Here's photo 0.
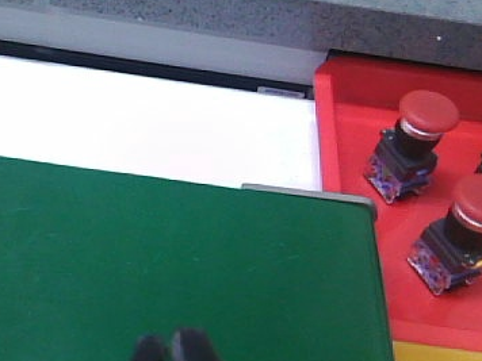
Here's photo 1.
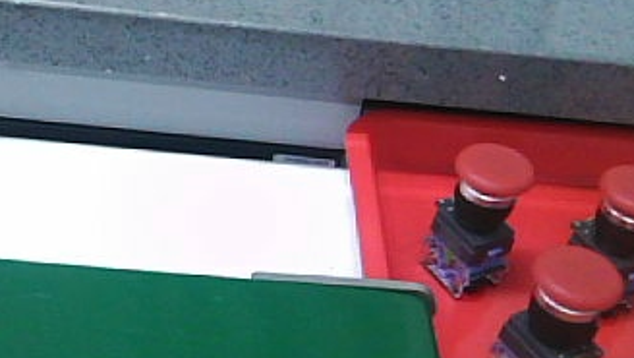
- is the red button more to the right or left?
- Right
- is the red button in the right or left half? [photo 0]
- Right
